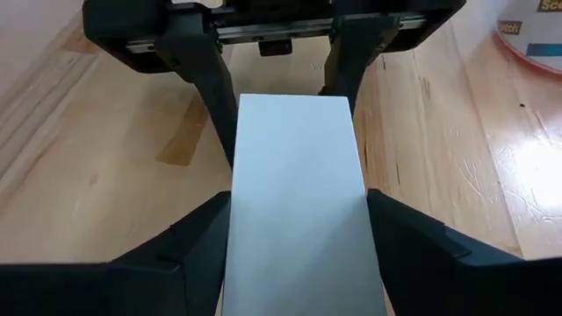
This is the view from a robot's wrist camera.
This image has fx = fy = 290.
**how far past point column 155, row 243 is point column 98, row 149, depth-wise**
approx. 9.7 cm

**how far past point column 240, row 159 is point column 194, row 166, depth-wise**
approx. 5.6 cm

**how far past point column 243, row 222 is point column 400, row 165, depth-wise**
approx. 7.3 cm

**Report the point-to-point distance between point column 512, row 219 and point column 400, row 165.**
approx. 6.2 cm

**Depth reading at point column 512, row 219?**
approx. 14.9 cm

**How long would a straight line from point column 194, row 166 to point column 243, row 222 be?**
approx. 7.8 cm

**How far off is point column 240, row 159 from point column 98, row 149?**
approx. 10.7 cm

